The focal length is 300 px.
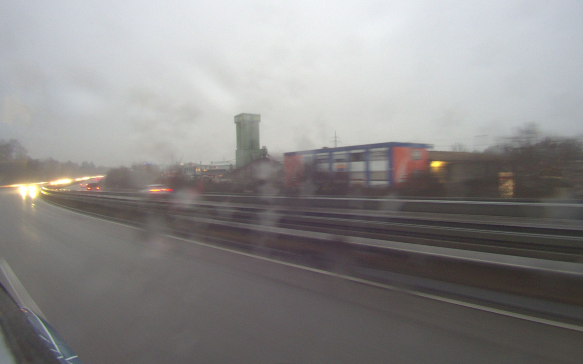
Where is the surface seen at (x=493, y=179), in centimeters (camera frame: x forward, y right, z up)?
(1721, 1172, 6)

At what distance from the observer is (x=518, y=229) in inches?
193

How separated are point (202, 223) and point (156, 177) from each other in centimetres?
6036

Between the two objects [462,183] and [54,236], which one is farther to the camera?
[462,183]

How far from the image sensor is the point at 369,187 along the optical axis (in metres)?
22.6

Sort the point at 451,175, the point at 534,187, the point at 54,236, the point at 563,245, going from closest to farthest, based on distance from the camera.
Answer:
1. the point at 563,245
2. the point at 54,236
3. the point at 534,187
4. the point at 451,175

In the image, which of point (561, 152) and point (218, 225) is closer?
point (218, 225)

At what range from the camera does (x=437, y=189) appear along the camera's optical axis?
61.2ft

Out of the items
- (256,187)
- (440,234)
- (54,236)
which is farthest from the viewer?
(256,187)

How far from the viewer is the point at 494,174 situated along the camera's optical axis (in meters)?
18.4

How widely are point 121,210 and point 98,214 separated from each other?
1381 mm

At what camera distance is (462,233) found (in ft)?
16.0

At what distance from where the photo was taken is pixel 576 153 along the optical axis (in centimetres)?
1592

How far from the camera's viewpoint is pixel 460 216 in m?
5.20

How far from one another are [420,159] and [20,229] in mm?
49230

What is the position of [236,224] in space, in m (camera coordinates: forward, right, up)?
(10.24, -1.71, -1.43)

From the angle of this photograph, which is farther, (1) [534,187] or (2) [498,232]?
(1) [534,187]

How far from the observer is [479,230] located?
196 inches

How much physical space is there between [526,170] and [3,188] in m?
22.3

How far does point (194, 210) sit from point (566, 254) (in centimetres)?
916

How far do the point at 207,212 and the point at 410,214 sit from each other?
6.18 meters

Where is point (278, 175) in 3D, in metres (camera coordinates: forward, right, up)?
(27.11, -0.72, 0.51)

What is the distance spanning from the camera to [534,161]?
55.3 ft
